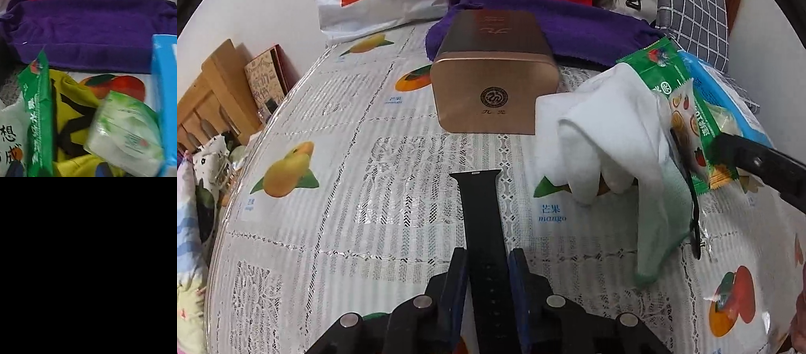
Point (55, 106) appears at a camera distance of 15.3 cm.
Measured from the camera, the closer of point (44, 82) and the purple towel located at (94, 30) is point (44, 82).
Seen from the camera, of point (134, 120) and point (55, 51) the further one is point (55, 51).
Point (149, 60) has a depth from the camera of 24.7 cm.
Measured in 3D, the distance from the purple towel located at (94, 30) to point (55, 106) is 23.2 cm.
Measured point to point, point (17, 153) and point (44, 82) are 6.0 cm apart.
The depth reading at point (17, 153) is 14.7 cm.
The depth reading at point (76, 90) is 19.0 cm.
